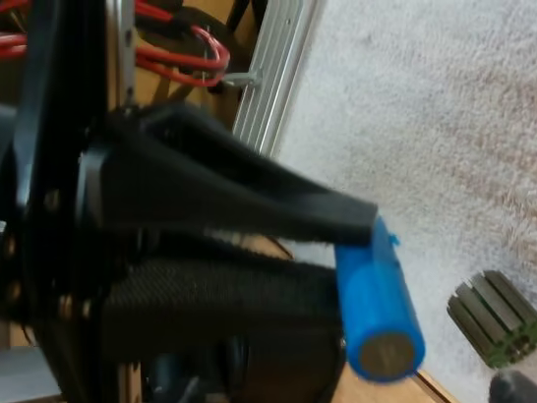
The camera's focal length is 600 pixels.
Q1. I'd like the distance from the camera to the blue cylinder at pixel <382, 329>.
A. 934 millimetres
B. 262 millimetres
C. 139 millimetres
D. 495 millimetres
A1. C.

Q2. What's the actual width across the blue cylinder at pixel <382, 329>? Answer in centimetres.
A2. 1.8 centimetres.

